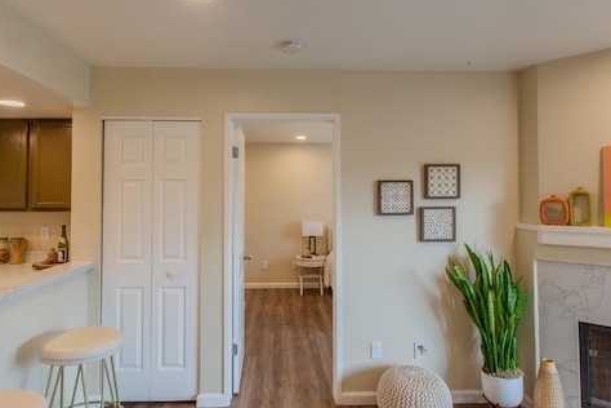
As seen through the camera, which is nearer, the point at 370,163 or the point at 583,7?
the point at 583,7

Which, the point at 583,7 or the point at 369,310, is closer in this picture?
the point at 583,7

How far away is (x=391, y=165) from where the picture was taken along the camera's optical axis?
265 centimetres

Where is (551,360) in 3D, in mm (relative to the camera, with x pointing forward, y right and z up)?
(2402, 1602, -1020)

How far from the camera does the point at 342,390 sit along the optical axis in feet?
8.64

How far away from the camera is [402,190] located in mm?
2637

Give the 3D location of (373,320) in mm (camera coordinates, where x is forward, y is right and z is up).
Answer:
(2650, 495, -862)

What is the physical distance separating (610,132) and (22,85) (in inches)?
146

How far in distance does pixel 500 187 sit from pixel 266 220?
152 inches

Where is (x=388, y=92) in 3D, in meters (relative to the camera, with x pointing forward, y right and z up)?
(2.64, 0.63, 0.85)

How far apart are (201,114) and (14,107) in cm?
145

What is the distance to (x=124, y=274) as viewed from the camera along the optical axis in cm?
250

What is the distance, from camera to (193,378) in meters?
2.55

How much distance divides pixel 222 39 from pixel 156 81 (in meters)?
0.75

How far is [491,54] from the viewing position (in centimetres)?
236

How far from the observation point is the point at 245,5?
1683 millimetres

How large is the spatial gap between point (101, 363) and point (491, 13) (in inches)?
124

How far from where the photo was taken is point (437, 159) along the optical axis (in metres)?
2.67

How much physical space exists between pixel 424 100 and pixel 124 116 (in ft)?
7.39

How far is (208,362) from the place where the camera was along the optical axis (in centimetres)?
254
